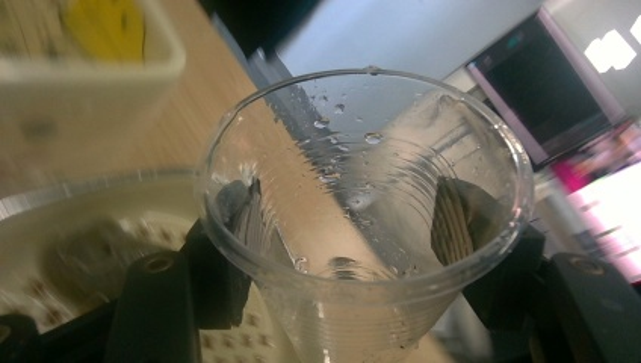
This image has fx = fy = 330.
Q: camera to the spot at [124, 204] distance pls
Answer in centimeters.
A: 14.9 cm
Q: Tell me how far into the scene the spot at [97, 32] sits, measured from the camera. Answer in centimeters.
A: 21.6 cm
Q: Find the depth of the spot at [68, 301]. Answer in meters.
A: 0.131 m
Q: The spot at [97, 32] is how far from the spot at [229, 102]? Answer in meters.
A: 0.228 m
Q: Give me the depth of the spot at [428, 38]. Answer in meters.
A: 1.660 m
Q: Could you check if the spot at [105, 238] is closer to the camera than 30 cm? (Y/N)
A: Y
